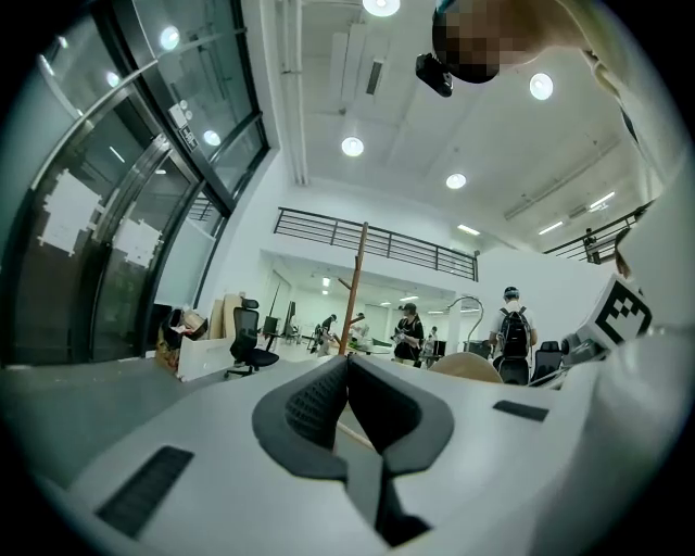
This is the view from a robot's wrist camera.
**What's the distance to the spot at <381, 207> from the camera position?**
491.7cm

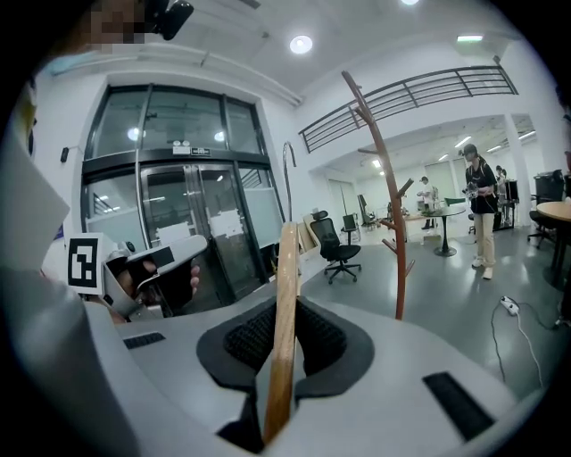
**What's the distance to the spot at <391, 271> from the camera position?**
188.0cm

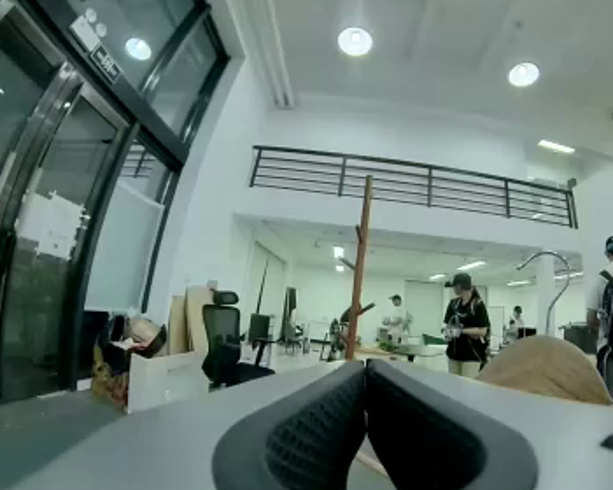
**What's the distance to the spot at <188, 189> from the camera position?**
328.8cm

